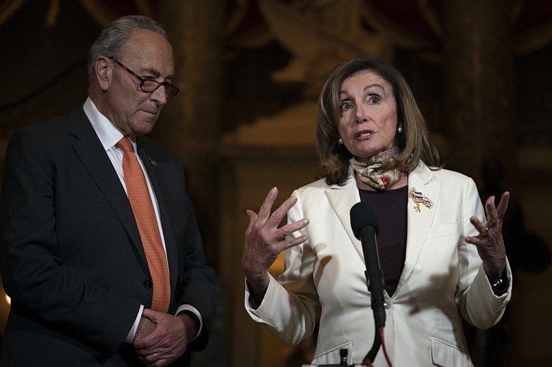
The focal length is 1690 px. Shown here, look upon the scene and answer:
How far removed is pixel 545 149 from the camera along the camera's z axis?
14.5 metres

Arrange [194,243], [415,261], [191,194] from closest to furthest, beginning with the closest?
1. [415,261]
2. [194,243]
3. [191,194]

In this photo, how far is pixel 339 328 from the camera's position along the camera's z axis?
16.4ft

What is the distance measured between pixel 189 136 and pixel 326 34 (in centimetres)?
148

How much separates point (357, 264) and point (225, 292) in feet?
25.3

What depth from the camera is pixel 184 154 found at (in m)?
12.9

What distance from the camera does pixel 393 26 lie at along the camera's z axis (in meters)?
14.7

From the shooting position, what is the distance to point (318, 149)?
5.67m

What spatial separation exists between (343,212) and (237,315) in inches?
345

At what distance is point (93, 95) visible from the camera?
5.81 metres

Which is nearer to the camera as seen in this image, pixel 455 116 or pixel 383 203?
pixel 383 203

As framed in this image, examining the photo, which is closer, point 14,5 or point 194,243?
point 194,243

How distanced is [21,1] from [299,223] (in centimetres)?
1017

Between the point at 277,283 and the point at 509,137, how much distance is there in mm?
8233

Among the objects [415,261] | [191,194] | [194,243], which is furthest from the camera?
[191,194]

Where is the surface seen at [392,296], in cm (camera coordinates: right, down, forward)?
(34, 33, 494)

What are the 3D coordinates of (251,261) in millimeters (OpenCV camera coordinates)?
(-69, 217, 4723)

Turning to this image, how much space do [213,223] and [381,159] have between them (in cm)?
762

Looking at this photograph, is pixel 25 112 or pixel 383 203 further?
pixel 25 112

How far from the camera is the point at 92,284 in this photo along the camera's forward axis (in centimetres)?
511

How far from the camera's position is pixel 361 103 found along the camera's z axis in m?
5.36

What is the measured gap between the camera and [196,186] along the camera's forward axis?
13.0m

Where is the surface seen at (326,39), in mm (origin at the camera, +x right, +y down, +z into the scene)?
(399, -1148, 13461)
